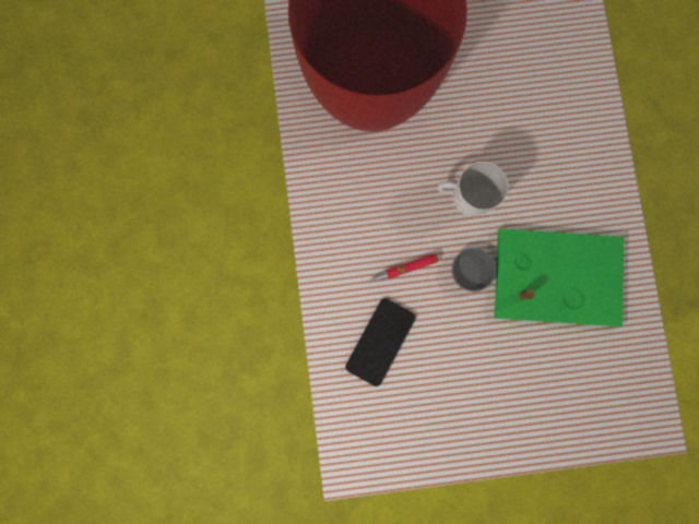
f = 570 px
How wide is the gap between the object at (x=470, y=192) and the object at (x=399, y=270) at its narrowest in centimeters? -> 9
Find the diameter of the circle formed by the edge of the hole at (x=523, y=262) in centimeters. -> 3
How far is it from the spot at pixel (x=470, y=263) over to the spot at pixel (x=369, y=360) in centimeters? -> 24
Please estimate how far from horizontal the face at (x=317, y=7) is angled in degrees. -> 84
